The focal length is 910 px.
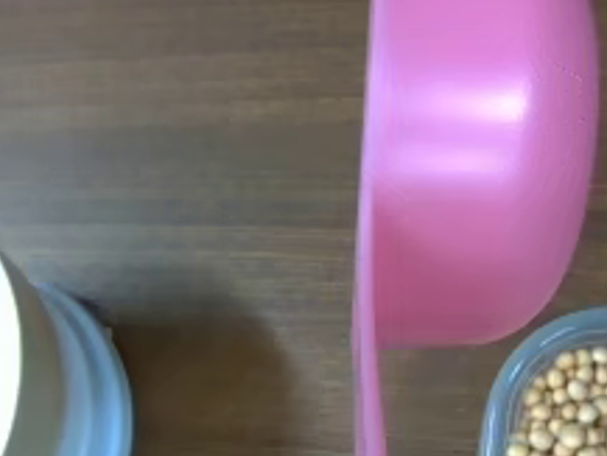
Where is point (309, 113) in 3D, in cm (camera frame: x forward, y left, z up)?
(44.0, -0.4, 5.4)

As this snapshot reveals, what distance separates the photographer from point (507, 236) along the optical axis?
11.9 centimetres

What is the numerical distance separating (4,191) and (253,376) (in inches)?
6.79

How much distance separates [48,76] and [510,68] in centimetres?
41.7

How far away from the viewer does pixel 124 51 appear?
488mm

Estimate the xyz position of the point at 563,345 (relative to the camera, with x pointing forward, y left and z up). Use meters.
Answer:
(0.293, -0.087, -0.039)

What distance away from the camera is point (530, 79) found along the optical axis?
4.57 inches

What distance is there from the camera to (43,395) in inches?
13.23

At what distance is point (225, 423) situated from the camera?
39.6 cm

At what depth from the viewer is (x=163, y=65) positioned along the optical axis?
477 mm

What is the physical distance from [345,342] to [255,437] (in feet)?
0.185

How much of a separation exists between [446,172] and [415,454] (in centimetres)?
26.8

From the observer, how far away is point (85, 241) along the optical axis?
45.3 centimetres

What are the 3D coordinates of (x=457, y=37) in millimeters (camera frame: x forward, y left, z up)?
(117, -20, 24)

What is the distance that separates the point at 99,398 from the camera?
386mm

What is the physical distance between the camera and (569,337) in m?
0.292
